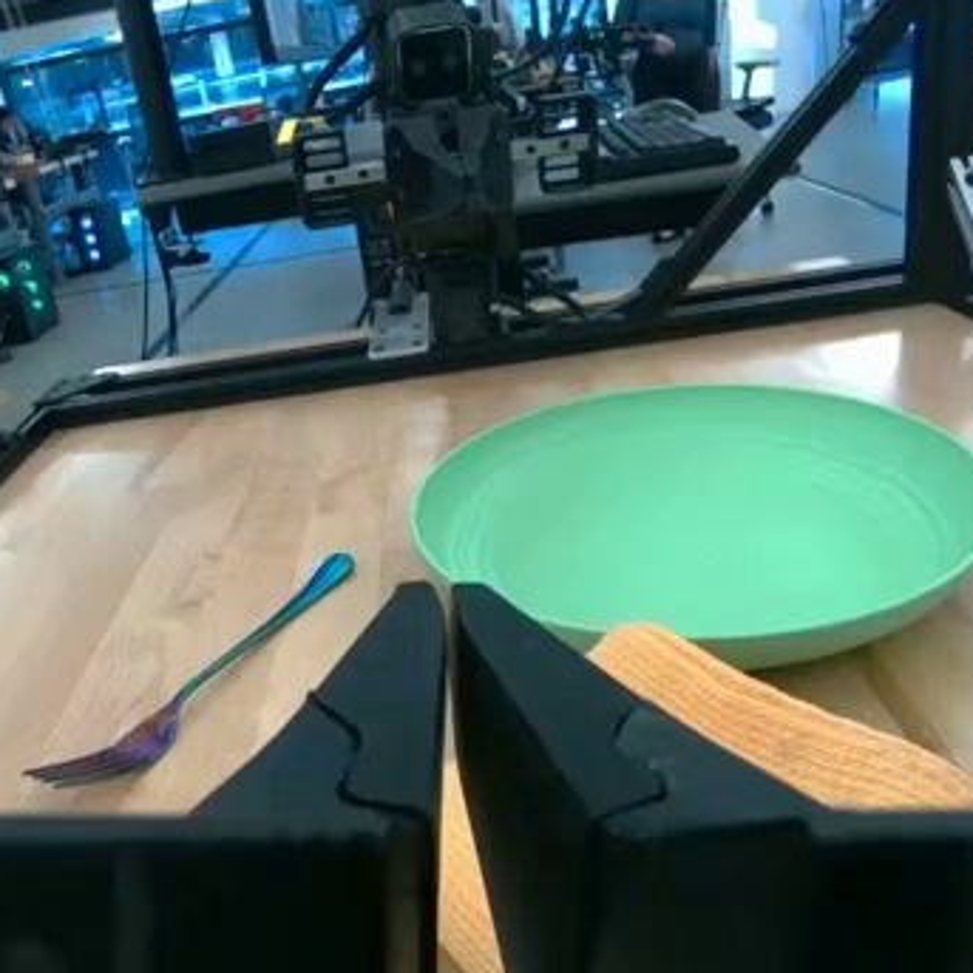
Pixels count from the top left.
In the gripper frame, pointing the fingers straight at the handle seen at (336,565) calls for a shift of 2.7 centimeters to the left and 15.6 centimeters down.
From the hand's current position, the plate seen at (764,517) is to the right.
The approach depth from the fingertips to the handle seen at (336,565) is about 34.2 centimeters.
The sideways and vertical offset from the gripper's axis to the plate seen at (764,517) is 18.0 centimeters to the right and 11.5 centimeters down.
